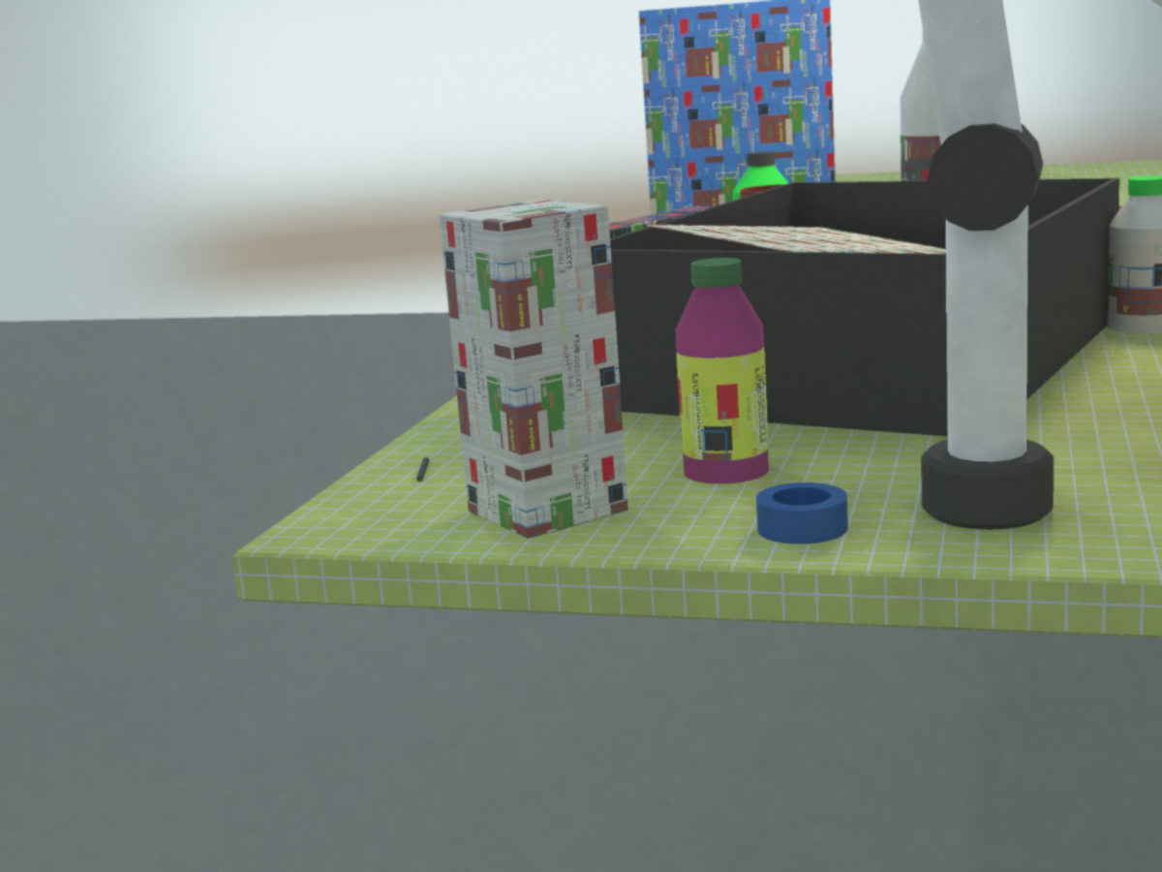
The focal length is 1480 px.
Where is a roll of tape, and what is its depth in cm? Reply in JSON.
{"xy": [802, 513], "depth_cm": 78.9}
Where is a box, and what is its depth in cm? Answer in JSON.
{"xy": [535, 363], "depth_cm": 81.5}
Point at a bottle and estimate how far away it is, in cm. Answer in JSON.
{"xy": [1137, 260], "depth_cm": 120.3}
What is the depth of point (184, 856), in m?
2.11
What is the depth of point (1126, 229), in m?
1.20
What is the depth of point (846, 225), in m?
1.38
